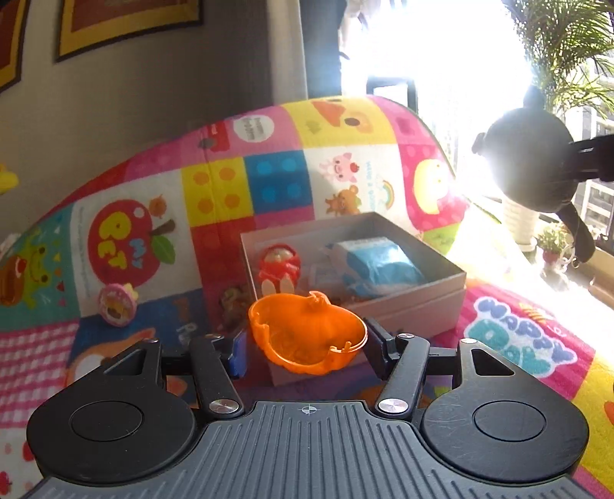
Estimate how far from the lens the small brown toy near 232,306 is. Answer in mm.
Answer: 298 millimeters
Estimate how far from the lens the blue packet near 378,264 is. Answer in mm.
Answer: 281 millimeters
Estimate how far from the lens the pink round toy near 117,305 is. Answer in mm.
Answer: 294 millimeters
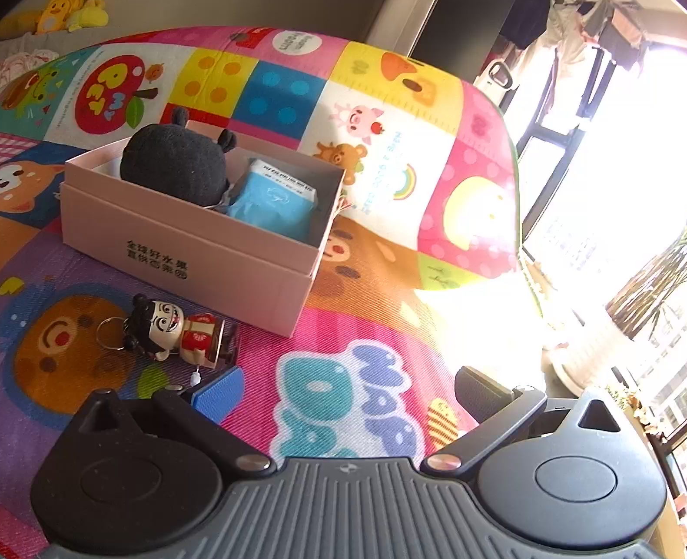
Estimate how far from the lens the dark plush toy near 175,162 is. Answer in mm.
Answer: 187 millimeters
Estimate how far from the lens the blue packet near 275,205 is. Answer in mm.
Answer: 228 millimeters
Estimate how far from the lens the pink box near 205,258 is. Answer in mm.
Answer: 179 millimeters
